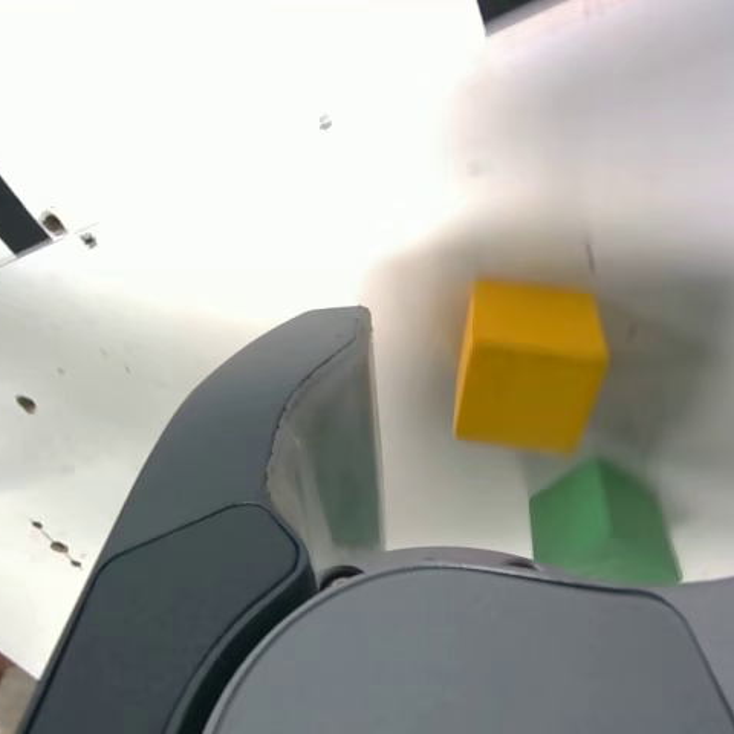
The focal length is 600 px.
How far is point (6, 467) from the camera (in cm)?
31.6
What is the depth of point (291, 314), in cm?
22.8
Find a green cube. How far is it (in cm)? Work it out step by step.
Position in the image: (598, 523)
Edge pixels: (531, 522), (664, 522)
Span in pixels = 664 − 531 = 133 px
Real span ≈ 5.3 cm
Distance from the camera = focal length × real span ÷ span in pixels = 600 × 5.3 ÷ 133 = 23.9 cm
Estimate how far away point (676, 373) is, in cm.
21.8
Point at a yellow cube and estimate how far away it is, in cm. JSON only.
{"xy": [532, 355], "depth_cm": 17.6}
